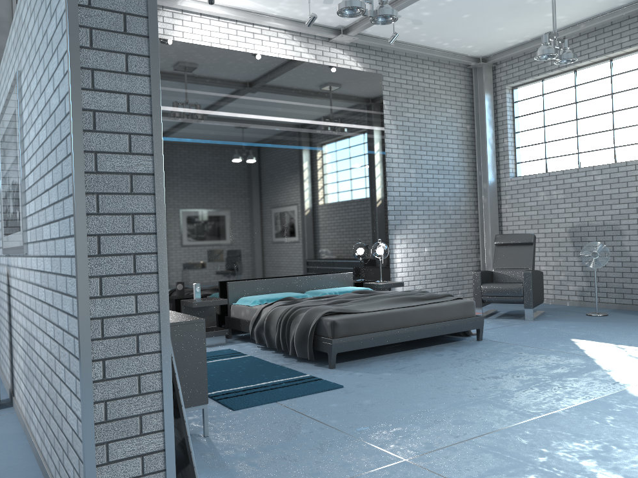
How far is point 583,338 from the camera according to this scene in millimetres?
5843

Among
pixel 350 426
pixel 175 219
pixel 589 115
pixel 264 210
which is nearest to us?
pixel 350 426

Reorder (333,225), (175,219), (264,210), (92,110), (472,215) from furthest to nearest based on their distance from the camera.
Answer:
(472,215) → (333,225) → (264,210) → (175,219) → (92,110)

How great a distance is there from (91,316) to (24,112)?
1.66 m

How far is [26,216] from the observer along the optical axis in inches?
125

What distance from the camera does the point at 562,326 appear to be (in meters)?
6.61

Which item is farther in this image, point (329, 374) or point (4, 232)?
point (329, 374)

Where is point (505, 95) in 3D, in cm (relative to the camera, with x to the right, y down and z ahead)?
(304, -234, 930)

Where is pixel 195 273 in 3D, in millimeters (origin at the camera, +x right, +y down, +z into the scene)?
(-1450, 408, 6708)

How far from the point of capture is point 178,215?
6618 mm

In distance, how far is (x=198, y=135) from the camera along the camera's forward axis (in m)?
6.77

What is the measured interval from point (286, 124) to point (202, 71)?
125 cm

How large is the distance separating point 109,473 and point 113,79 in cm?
138

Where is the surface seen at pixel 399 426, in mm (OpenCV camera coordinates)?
(474, 1099, 3357)

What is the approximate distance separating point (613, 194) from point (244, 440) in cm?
665

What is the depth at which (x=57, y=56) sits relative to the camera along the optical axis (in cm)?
216

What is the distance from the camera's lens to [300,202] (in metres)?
7.52

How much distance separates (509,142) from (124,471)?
8538 millimetres

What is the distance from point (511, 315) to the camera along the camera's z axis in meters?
7.71

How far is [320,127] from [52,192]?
5.63 m

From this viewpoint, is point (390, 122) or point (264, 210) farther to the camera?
point (390, 122)

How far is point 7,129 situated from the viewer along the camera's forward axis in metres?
3.77
